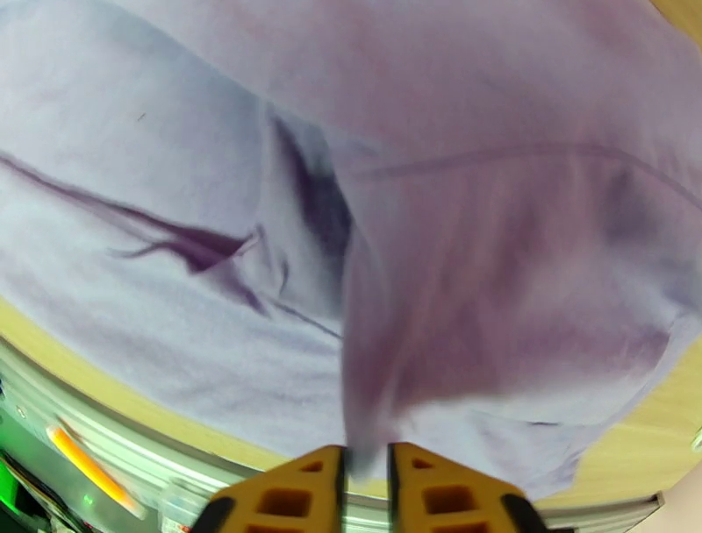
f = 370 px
> What's the camera's distance to the point at (604, 267)? I need it in centimeters.
11.5
> Which lies at a shorter distance from the camera: the point at (182, 484) or the point at (137, 266)?
point at (137, 266)
> I'd like to know the distance between the point at (182, 484) and the point at (515, 216). I need it in centimeters.
26.9
> What is the distance between the camera and the point at (639, 171)? I need it in centimeters.
9.6
> Give the depth of the point at (294, 159) relative to the camera. I need it in centimeters.
9.6
